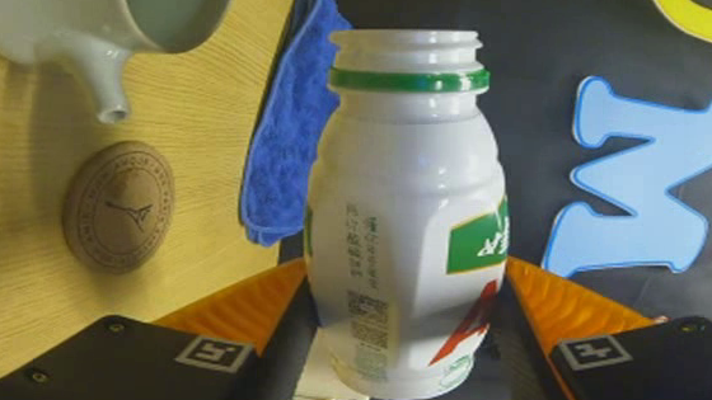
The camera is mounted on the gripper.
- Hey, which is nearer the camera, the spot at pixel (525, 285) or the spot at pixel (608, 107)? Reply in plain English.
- The nearer one is the spot at pixel (525, 285).
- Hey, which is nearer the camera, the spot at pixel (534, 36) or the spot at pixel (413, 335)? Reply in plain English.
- The nearer one is the spot at pixel (413, 335).
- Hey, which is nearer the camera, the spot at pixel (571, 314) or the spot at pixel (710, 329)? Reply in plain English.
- The nearer one is the spot at pixel (710, 329).
